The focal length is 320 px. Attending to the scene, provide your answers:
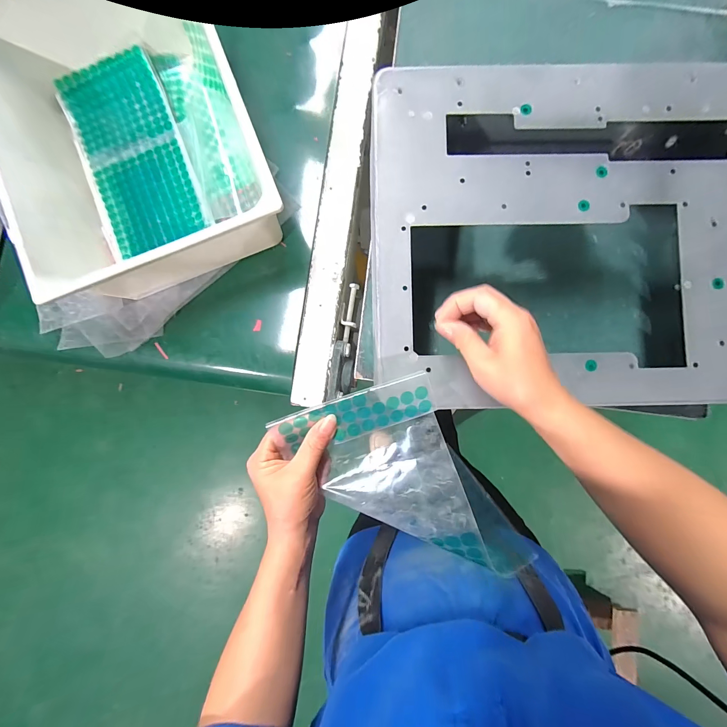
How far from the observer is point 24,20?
1.265ft

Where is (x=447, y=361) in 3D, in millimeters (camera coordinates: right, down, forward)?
(83, -2, 312)

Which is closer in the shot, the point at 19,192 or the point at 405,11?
the point at 19,192

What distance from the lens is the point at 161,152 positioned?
1.443 ft

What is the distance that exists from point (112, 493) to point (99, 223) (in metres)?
1.22

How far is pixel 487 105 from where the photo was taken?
1.060 feet

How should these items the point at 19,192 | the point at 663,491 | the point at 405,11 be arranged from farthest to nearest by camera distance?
the point at 405,11
the point at 19,192
the point at 663,491

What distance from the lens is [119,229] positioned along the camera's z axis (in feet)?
1.44

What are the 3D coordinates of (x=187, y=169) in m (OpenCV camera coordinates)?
(-0.239, -0.265, 0.434)

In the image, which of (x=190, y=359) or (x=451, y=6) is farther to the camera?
(x=451, y=6)

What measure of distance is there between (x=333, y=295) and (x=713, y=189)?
42.0 centimetres

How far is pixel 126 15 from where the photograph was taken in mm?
418

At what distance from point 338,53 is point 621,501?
62.4cm

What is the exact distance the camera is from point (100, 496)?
122.5 cm

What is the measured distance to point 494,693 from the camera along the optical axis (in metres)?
0.19

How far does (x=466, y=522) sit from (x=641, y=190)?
36.7 centimetres

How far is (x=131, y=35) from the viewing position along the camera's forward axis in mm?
427

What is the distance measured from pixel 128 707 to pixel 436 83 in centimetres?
204.5

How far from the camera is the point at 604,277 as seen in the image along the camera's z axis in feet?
1.47

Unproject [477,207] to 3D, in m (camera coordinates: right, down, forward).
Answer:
(0.114, -0.156, 0.318)

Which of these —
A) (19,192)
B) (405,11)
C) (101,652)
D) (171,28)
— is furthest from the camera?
(101,652)

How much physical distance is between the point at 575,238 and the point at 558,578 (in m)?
0.45
